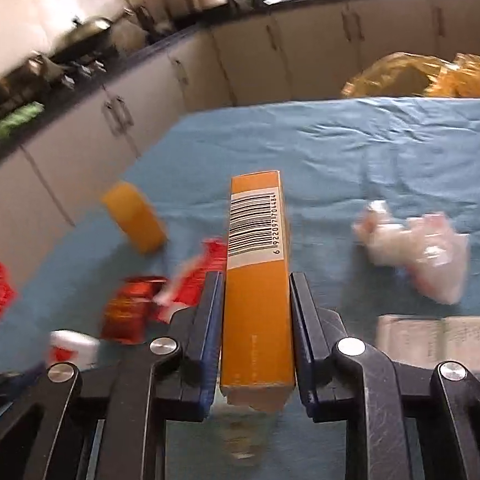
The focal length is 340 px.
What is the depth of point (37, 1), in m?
1.213
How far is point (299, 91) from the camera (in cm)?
163.4
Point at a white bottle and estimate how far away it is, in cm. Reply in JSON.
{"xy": [72, 346], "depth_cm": 17.9}
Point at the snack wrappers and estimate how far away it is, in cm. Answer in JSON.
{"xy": [141, 302], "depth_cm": 23.8}
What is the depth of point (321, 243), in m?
0.277
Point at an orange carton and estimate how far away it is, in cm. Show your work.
Location: (258, 298)
Edge pixels: (225, 288), (289, 291)
Apparent size = sqrt((289 - 225)^2 + (291 - 288)^2) = 64 px
Physical size ≈ 2.1 cm
Distance = focal length * physical size / apparent size = 340 * 2.1 / 64 = 11.2 cm
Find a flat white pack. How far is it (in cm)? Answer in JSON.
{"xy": [442, 342], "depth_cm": 14.6}
